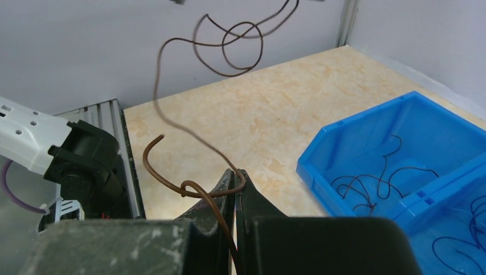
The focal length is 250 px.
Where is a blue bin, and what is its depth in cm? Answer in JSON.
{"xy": [406, 134], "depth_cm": 45.8}
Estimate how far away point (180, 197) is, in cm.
42.7
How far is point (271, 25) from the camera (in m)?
0.69
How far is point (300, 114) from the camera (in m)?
0.56
